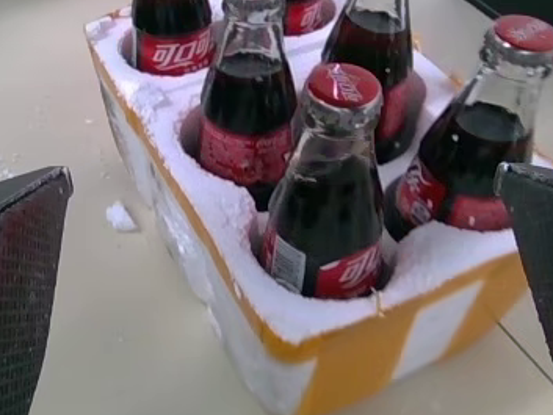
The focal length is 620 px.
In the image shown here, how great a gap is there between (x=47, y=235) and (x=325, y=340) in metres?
0.177

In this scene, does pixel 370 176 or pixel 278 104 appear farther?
pixel 278 104

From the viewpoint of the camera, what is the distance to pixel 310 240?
247mm

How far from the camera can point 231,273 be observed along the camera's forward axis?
0.260 meters

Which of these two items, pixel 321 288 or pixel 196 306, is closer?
pixel 321 288

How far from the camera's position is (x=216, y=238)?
26.8 cm

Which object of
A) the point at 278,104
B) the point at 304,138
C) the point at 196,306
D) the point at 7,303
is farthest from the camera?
the point at 196,306

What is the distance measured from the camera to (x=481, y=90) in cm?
25.9

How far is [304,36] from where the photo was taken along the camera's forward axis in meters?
0.379

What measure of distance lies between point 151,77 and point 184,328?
14.3 centimetres

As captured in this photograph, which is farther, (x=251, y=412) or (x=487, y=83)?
(x=251, y=412)

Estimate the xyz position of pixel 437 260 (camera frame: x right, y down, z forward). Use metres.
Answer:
(0.067, 0.022, 0.272)

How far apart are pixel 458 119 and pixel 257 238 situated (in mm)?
100

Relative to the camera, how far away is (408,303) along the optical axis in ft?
0.853

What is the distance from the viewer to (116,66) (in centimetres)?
34.4

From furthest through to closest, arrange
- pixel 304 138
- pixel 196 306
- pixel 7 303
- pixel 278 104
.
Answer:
1. pixel 196 306
2. pixel 278 104
3. pixel 304 138
4. pixel 7 303

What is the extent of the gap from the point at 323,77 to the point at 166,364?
7.41 inches

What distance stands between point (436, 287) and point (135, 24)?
0.215m

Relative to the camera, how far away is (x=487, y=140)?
26.7cm

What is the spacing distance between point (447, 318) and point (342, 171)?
10.4cm

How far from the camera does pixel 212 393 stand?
0.326 metres

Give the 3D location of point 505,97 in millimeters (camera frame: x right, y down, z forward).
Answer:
(91, -44, 256)

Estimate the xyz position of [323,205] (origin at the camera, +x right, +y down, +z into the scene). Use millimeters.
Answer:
(17, -1, 239)
